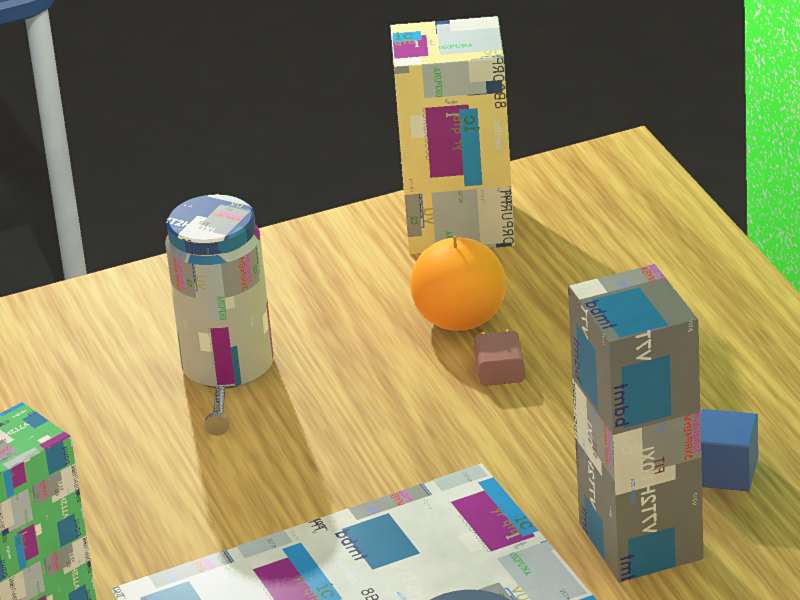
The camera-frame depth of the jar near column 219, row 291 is 2.48 m.
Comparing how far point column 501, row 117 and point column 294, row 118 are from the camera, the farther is point column 294, row 118.
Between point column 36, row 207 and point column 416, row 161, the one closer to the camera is point column 416, row 161.
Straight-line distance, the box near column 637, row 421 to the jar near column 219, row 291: 0.40 m.
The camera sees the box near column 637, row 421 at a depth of 2.24 m.
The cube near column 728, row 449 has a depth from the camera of 2.37 m.
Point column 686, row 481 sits 2.28 m from the camera.
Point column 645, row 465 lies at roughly 2.26 m from the camera.
